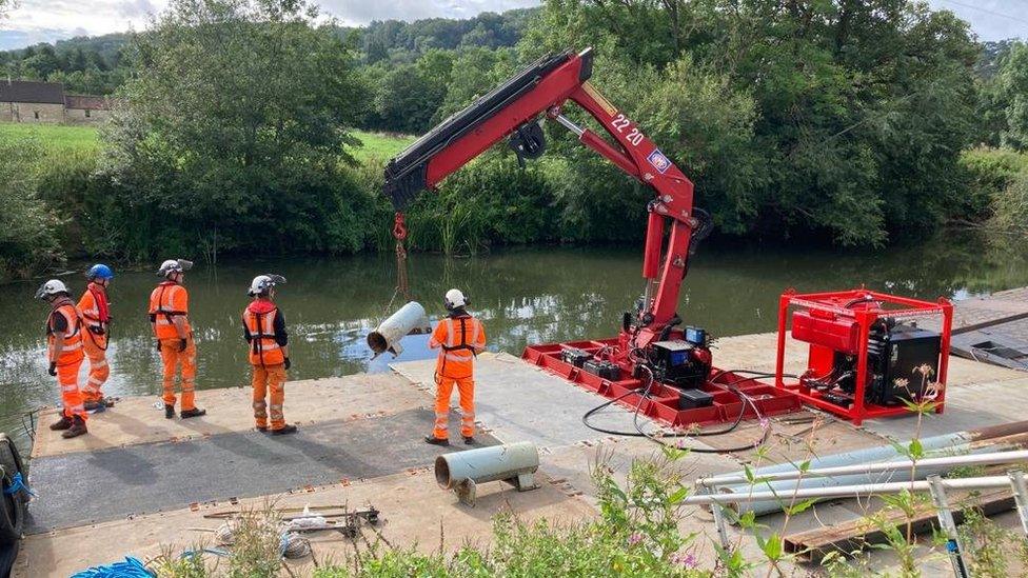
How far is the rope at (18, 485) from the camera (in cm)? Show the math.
Edge pixels: (6, 490), (34, 490)
True size ~ 21.1 cm
Apparent size = 34 - 6 = 28 px
Focal length ~ 780 px
Depth = focal length * true size / apparent size = 780 * 21.1 / 28 = 587.8 cm
